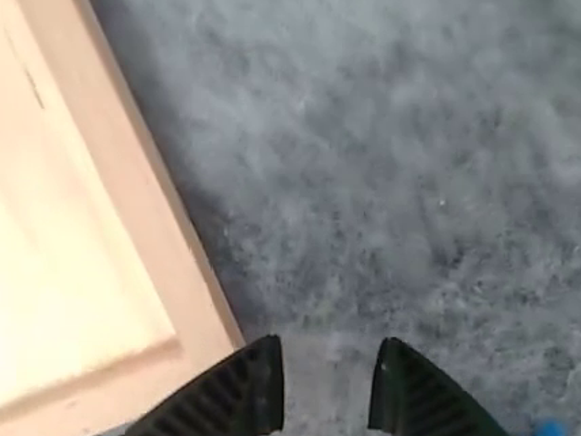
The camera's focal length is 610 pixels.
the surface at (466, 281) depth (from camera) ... 131 millimetres
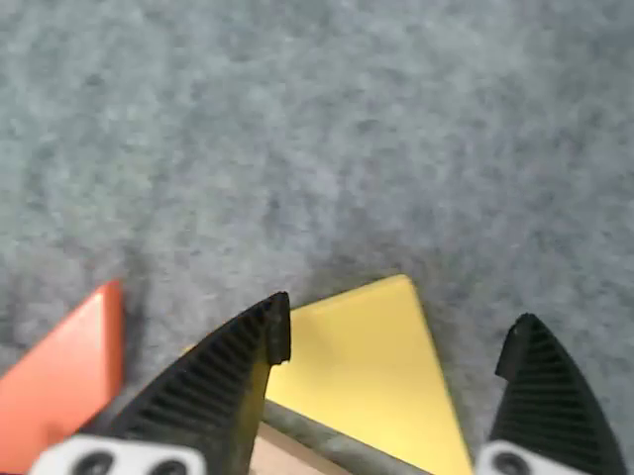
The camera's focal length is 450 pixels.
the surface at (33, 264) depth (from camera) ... 161 millimetres
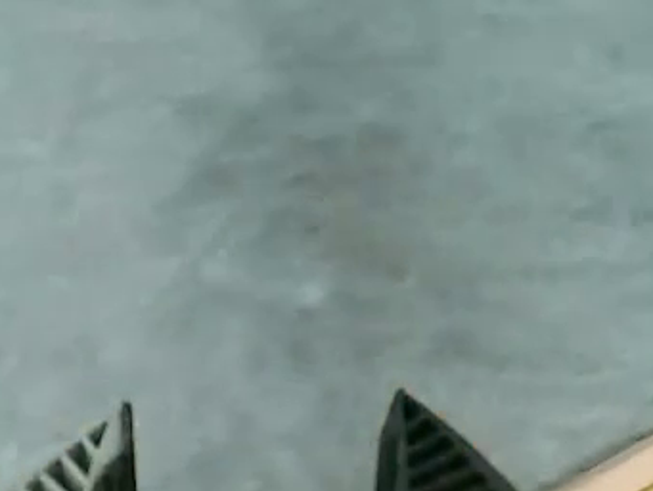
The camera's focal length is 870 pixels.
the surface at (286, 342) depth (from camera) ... 271 millimetres
